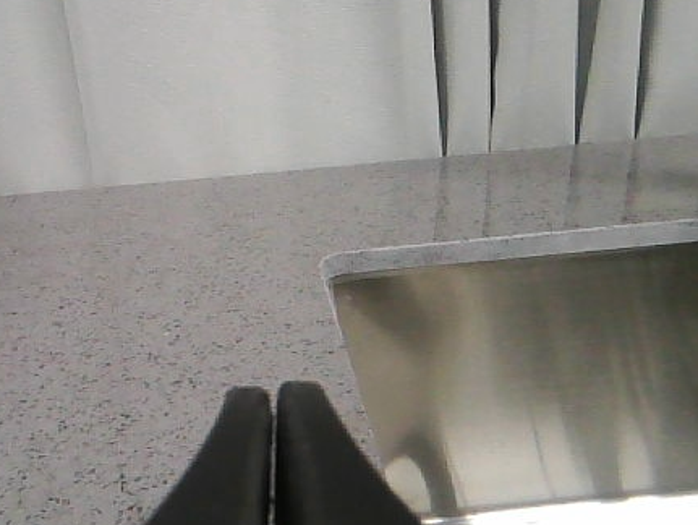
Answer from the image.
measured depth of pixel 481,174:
0.596 m.
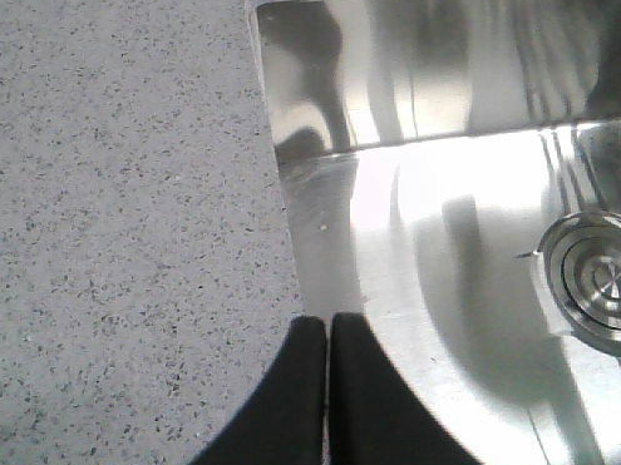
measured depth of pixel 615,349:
0.515 m.
